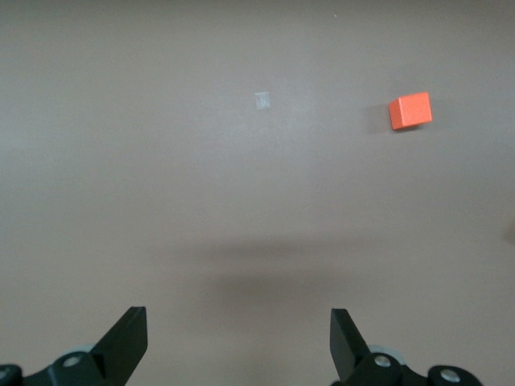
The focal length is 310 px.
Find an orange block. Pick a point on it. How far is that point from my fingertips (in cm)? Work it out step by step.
Where the fingertips would meet: pixel (240, 314), depth ≈ 16.4 cm
Orange block: pixel (410, 111), depth ≈ 51.9 cm
Ahead = object depth − fingertip depth = 51.9 − 16.4 = 35.5 cm
Right of the fingertips ≈ 26.3 cm
Down from the fingertips ≈ -20.5 cm
Straight-line distance = √(ahead² + right² + down²) = √(35.5² + 26.3² + (-20.5)²) = 48.7 cm
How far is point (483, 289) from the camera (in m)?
0.58
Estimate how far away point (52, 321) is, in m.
0.62
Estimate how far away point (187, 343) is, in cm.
61.7
